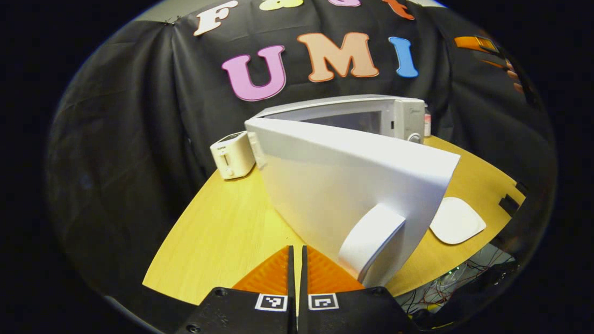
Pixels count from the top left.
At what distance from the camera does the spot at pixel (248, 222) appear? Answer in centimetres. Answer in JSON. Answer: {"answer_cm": 36.5}
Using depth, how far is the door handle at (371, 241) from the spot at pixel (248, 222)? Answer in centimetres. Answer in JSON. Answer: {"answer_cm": 33.0}
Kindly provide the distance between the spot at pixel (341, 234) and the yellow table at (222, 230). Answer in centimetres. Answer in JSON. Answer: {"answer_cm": 30.3}
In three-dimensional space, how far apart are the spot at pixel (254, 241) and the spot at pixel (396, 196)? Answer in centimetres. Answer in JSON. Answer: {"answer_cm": 29.9}
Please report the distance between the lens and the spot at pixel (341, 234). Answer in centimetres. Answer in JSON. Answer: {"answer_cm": 16.1}
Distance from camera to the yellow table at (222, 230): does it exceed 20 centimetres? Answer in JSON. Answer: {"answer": true}
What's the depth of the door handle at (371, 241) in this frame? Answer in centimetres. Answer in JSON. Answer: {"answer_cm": 9.1}
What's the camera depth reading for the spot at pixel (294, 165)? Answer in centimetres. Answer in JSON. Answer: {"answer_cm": 19.6}
